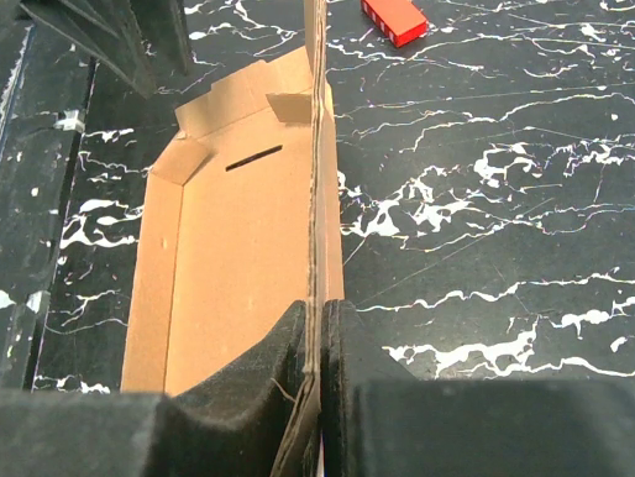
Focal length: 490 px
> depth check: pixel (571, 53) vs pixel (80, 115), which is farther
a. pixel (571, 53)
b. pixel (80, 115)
b.
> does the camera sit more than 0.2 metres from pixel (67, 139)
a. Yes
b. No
a.
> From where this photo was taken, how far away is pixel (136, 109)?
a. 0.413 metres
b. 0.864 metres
a.
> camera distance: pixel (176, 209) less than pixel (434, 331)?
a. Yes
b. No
b.
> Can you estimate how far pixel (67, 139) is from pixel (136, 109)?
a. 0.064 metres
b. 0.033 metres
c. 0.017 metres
a.
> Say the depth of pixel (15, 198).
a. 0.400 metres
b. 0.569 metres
a.
